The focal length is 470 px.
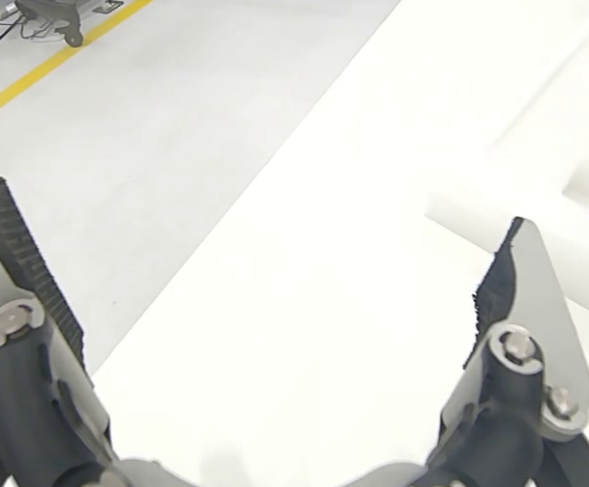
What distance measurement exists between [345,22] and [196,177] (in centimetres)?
93.9

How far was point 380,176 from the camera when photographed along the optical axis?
0.375 meters

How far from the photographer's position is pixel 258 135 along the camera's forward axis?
135.5 cm

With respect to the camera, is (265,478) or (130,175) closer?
(265,478)

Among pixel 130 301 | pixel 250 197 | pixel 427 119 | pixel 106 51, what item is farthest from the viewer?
pixel 106 51

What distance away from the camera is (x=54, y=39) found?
6.227 feet

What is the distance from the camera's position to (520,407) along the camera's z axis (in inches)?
3.11

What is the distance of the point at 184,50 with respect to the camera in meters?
1.719

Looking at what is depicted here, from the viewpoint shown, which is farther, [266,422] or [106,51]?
[106,51]

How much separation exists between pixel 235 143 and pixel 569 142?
3.551 feet

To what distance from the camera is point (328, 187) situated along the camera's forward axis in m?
0.370

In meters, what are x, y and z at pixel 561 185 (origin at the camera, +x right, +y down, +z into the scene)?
(0.181, -0.039, 0.316)

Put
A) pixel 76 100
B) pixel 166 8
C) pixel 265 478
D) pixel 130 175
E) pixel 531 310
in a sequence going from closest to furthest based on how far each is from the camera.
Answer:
pixel 531 310, pixel 265 478, pixel 130 175, pixel 76 100, pixel 166 8

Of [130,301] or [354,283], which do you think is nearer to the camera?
[354,283]

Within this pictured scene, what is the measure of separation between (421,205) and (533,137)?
3.90 inches

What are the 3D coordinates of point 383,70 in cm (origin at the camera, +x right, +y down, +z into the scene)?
(9.2, -17.7, 46.6)

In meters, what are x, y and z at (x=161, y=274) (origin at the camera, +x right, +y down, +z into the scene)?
(-0.307, 0.071, 1.070)

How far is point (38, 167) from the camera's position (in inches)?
53.72

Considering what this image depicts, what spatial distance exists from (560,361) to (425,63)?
0.441 m

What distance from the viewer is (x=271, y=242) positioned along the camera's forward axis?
340 millimetres

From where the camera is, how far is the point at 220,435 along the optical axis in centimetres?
26.4

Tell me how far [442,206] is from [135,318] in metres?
0.821

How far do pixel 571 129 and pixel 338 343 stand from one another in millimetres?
246
